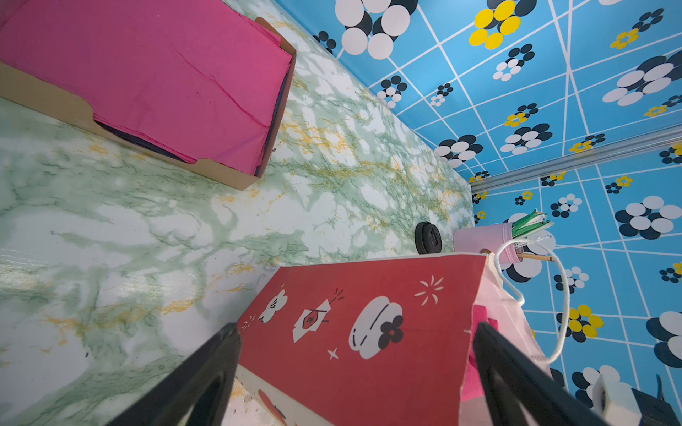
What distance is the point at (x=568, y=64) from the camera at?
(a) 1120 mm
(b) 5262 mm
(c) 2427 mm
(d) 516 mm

(d) 516 mm

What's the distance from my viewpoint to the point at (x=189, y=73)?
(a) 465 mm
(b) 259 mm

(b) 259 mm

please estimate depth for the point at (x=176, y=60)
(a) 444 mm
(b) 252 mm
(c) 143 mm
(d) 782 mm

(b) 252 mm

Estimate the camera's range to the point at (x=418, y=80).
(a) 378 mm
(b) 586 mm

(b) 586 mm

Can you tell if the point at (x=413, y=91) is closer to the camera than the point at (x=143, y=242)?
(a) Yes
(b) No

(b) No

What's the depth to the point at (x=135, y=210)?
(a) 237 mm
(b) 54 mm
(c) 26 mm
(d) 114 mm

(a) 237 mm

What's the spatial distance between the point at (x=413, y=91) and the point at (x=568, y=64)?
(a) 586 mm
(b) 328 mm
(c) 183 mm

(b) 328 mm

